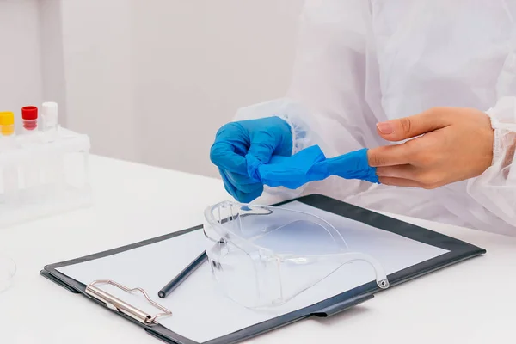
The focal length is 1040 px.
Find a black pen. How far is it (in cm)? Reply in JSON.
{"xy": [182, 275], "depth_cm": 95.0}
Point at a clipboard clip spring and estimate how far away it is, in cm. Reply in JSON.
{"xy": [125, 305], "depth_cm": 88.8}
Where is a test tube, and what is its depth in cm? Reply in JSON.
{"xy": [51, 137], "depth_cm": 115.9}
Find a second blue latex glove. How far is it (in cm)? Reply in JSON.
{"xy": [310, 168], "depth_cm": 104.8}
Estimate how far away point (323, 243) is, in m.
1.030
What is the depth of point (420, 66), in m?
1.243
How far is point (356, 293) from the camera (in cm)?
92.7
